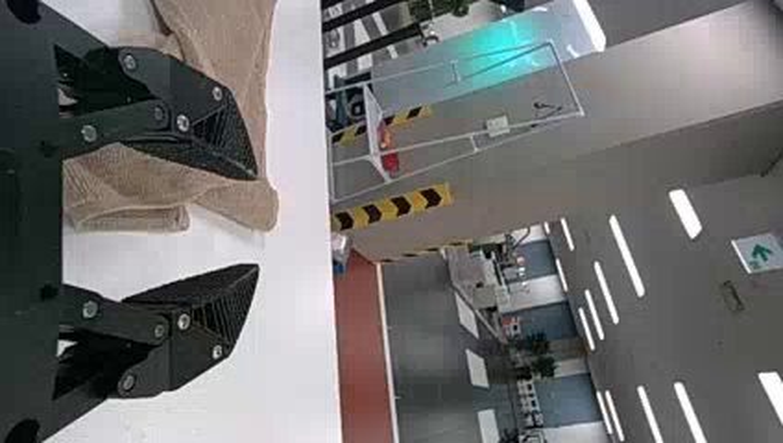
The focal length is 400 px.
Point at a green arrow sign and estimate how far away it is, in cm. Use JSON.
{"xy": [761, 253], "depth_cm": 247.6}
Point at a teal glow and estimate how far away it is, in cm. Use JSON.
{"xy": [503, 43], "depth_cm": 264.5}
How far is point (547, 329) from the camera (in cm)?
1400.4
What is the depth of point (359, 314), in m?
2.71
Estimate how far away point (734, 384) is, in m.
3.67
